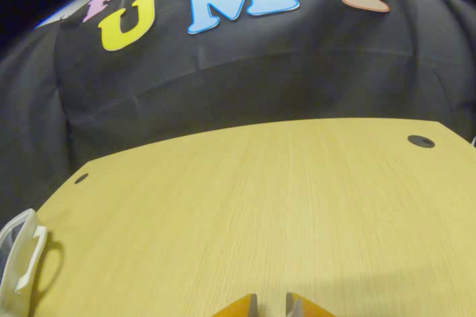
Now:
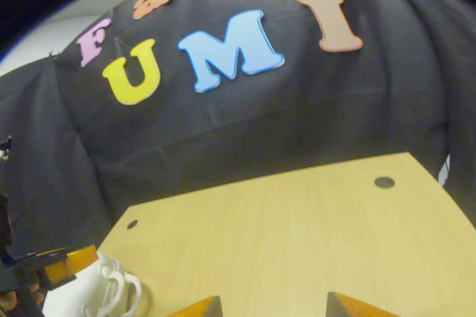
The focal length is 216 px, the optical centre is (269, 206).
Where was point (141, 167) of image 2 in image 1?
[112, 120]
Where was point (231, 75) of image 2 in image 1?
[234, 16]
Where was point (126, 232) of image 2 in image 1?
[73, 187]
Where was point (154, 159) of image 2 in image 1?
[127, 109]
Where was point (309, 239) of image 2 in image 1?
[318, 196]
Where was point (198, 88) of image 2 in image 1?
[191, 30]
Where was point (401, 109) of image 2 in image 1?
[427, 76]
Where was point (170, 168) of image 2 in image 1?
[142, 120]
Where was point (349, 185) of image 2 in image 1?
[371, 138]
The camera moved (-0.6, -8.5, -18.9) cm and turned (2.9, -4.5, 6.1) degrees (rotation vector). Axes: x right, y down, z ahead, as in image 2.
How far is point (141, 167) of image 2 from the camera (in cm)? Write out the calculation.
In image 1: (112, 120)
Lens distortion: too large to triangulate
Depth ≈ 90.6 cm
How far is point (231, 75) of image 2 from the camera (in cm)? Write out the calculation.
In image 1: (234, 16)
Lens distortion: too large to triangulate
Depth ≈ 60.0 cm
